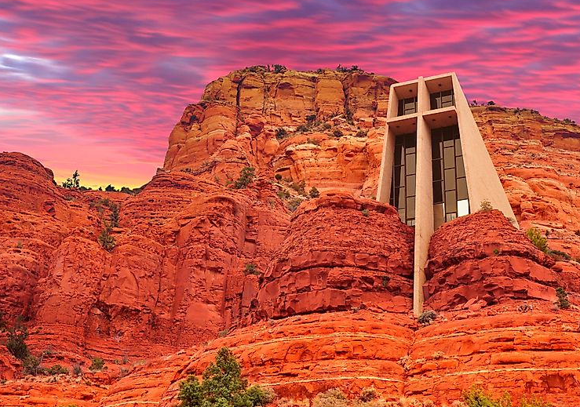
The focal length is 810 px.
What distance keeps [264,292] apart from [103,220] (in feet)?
126

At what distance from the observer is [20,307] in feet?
182

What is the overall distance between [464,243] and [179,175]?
41.8 metres

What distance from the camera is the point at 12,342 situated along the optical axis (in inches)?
1970

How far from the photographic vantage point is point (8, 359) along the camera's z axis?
46578 millimetres

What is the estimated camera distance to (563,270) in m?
40.6

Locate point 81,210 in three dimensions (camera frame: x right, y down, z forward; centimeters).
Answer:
(-1858, 63, 7178)

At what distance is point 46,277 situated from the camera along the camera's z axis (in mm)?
56966

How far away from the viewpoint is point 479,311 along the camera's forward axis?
32.4 meters

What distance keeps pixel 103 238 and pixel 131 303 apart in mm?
10237

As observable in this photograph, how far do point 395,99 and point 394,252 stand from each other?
1472 cm

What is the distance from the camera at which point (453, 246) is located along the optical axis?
37682 millimetres

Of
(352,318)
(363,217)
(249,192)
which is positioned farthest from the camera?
(249,192)

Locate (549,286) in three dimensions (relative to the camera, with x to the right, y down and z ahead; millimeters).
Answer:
(11156, 3572, 35006)

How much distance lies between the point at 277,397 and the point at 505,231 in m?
13.5

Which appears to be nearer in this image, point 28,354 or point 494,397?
point 494,397

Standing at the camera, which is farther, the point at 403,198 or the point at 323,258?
the point at 403,198

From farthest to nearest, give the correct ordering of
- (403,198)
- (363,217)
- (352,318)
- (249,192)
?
1. (249,192)
2. (403,198)
3. (363,217)
4. (352,318)

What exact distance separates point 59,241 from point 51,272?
19.3ft

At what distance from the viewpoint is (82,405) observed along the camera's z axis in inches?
1514

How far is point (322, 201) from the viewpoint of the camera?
40.7m

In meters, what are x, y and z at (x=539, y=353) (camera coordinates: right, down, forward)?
(8.51, 5.11, 27.82)
